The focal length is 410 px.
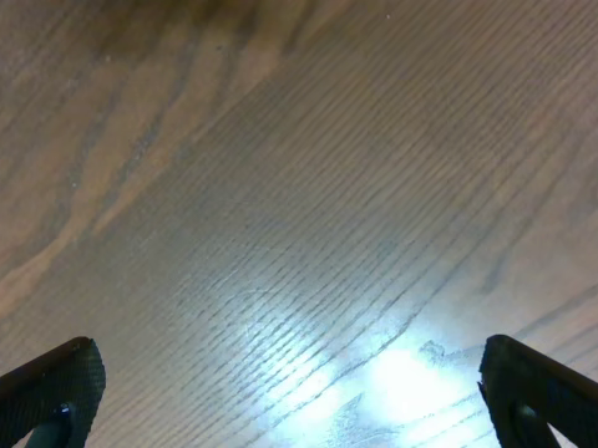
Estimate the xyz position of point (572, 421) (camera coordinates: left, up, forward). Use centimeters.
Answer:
(-4.5, -3.3, 6.8)

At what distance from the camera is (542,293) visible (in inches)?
9.72

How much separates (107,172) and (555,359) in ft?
0.954

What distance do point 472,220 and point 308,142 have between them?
0.104 meters

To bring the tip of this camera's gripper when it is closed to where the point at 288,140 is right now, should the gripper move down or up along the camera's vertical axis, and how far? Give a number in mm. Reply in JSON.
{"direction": "up", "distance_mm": 80}

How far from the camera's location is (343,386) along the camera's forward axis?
0.253 m

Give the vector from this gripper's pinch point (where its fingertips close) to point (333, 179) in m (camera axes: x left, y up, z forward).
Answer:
(-0.022, 0.059, 0.128)

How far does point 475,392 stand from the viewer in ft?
0.854

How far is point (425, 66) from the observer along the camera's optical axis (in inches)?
8.37

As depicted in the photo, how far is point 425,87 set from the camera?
0.706 ft

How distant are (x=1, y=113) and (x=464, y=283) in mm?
273

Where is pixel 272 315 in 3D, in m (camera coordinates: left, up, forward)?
(0.016, -0.054, 0.239)

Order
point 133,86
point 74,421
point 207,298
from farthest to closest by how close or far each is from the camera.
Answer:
point 207,298, point 133,86, point 74,421

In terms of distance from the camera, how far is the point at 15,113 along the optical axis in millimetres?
205

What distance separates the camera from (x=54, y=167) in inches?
8.36

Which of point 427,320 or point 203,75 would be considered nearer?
point 203,75

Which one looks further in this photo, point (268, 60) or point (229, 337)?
point (229, 337)

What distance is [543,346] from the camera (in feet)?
0.838

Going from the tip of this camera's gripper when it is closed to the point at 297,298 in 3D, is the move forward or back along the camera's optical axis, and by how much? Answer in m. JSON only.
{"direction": "forward", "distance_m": 0.143}

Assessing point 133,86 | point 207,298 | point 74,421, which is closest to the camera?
point 74,421

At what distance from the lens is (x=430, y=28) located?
8.21 inches

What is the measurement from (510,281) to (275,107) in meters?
0.171

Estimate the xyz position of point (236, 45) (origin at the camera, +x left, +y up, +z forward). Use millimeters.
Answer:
(32, 91, 204)

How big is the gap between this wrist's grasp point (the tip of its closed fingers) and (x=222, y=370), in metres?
0.166

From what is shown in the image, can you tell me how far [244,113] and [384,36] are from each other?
0.269ft

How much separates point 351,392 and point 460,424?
7.6 cm

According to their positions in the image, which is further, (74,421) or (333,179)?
(333,179)
